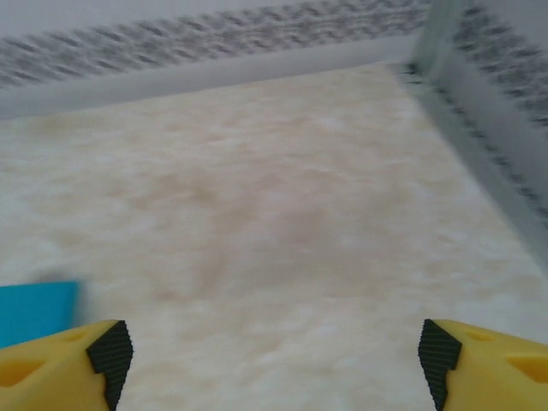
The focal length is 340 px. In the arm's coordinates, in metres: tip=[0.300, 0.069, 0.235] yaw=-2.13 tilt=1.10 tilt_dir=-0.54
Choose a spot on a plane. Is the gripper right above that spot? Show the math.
Plane: pixel (37, 310)
Spot straight below the gripper: below the image
Gap right in the image ≈ -0.225 m
Gap up in the image ≈ 0.084 m
Image right, in the arm's axes = (cos(yaw), sin(yaw)) = (cos(-2.13), sin(-2.13)) = (-0.531, -0.848)
Image up, in the arm's axes = (-sin(yaw), cos(yaw)) = (0.848, -0.531)
Move = gap right × image right + gap up × image up = -0.225 × (-0.531, -0.848) + 0.084 × (0.848, -0.531) = (0.191, 0.146) m
New position = tip + move = (0.300, 0.069) + (0.191, 0.146) = (0.491, 0.215) m
Distance to move = √(0.191² + 0.146²) = 0.240 m
Lined up (within 0.02 m)? 0.240 ≥ 0.02, so no
